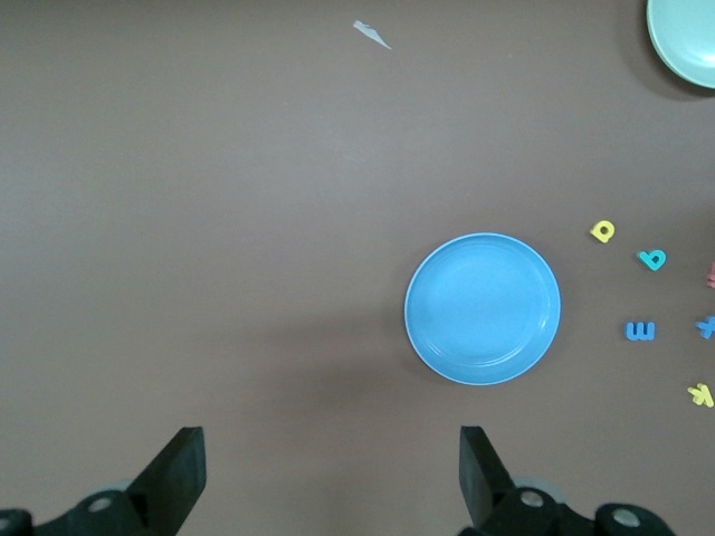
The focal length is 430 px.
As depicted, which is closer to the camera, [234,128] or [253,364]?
[234,128]

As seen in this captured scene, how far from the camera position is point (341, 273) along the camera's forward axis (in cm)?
56.6

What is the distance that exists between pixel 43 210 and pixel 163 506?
587 mm

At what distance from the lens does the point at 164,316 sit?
574 millimetres

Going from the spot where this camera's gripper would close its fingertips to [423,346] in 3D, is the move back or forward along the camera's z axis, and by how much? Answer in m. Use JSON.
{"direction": "forward", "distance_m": 0.399}

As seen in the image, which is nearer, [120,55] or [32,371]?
[120,55]

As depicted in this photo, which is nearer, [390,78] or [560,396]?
[390,78]

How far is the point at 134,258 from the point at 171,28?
0.959 ft

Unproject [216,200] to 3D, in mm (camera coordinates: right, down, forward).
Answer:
(-186, -93, 555)

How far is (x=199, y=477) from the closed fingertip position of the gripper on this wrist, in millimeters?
49

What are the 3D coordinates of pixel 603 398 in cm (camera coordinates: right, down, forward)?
(32.9, 17.0, 58.3)

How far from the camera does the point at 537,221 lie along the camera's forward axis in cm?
55.5

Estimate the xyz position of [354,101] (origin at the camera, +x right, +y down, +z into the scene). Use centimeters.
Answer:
(-0.8, -21.5, 53.9)

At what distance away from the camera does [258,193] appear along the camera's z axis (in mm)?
554

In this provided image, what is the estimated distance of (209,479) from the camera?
601mm

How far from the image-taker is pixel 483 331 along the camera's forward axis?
0.569 metres

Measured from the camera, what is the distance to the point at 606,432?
23.16 inches

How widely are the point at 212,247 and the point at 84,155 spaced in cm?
20.0

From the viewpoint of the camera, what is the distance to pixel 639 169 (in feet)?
1.790

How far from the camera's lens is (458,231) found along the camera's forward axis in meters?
0.558

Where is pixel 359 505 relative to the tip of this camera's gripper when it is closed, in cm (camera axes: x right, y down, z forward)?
(0.8, 26.4, 44.0)

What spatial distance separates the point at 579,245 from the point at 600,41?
0.821 ft

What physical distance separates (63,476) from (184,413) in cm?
19.9

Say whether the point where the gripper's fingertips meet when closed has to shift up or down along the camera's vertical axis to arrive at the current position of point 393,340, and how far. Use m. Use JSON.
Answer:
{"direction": "down", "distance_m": 0.027}

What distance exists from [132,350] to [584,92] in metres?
0.675
